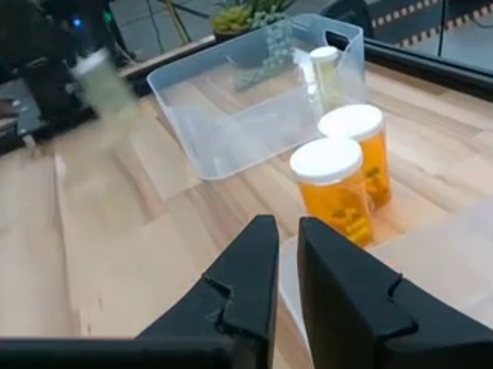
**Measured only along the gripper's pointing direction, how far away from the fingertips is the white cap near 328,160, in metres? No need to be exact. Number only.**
0.18

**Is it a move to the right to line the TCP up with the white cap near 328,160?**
yes

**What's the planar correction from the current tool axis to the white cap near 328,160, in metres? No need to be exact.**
0.04 to the right / 0.06 down

